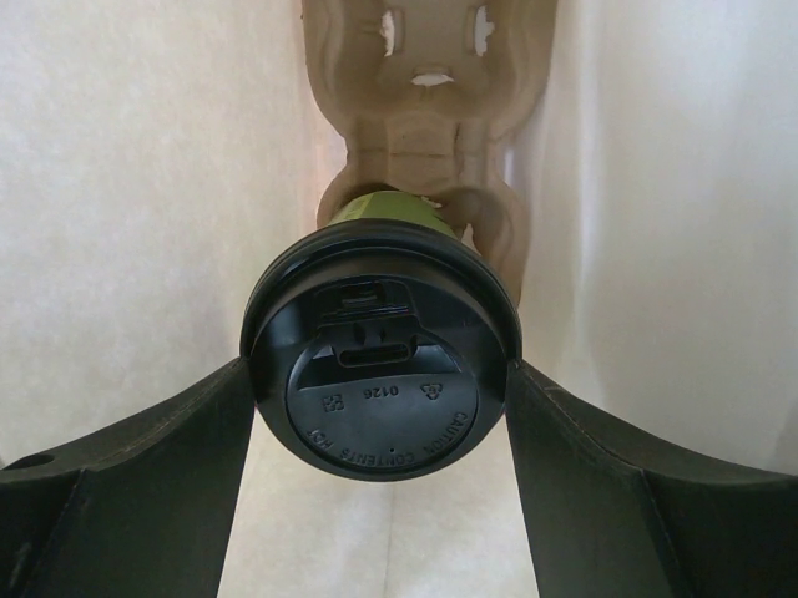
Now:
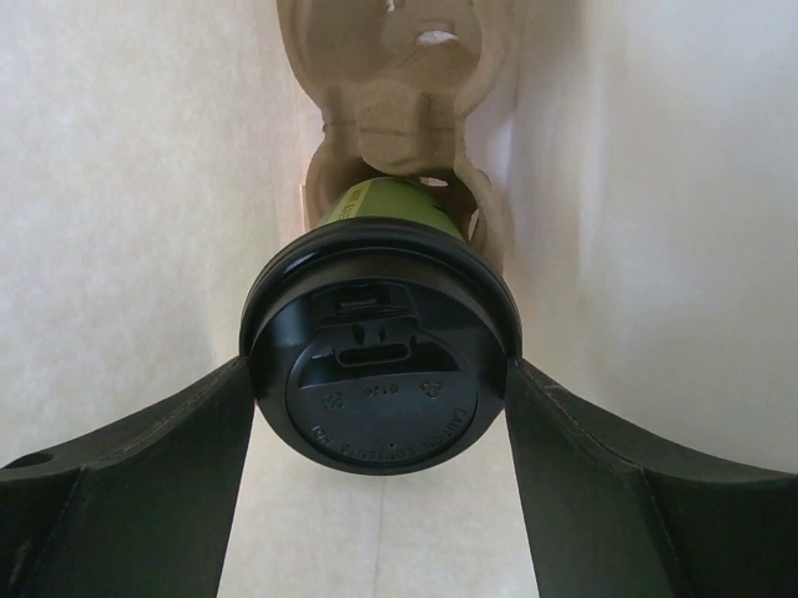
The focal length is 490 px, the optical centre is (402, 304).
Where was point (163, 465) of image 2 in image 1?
on the gripper
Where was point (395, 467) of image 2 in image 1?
moved
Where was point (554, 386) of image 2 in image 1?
on the gripper
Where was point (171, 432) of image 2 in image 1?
on the gripper
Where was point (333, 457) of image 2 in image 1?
moved
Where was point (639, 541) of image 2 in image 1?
on the gripper
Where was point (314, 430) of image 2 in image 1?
moved
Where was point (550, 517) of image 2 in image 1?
on the gripper
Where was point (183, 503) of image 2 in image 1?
on the gripper
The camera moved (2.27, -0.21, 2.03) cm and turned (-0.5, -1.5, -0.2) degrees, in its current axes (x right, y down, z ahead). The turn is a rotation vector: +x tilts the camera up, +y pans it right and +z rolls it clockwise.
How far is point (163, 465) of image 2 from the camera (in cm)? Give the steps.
Same point in image 1: it moves with the camera, so can't triangulate
Estimated depth ≈ 8.7 cm
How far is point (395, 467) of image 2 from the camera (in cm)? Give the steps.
Same point in image 1: it moved, so can't triangulate
Estimated depth ≈ 15.4 cm
